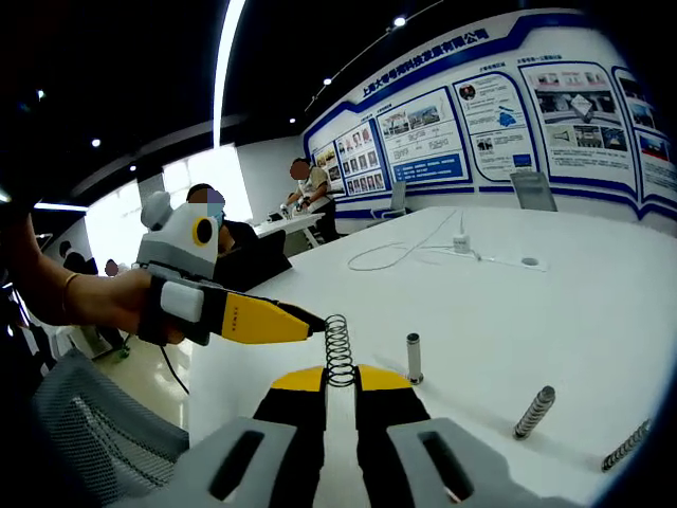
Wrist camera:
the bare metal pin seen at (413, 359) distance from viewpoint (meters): 0.18
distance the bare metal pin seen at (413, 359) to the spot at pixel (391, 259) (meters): 0.37
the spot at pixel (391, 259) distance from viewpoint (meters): 0.53
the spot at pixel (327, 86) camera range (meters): 2.93
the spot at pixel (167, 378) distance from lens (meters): 1.26
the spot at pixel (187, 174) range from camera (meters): 3.46
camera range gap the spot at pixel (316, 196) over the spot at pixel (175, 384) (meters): 1.19
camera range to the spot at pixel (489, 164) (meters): 1.63
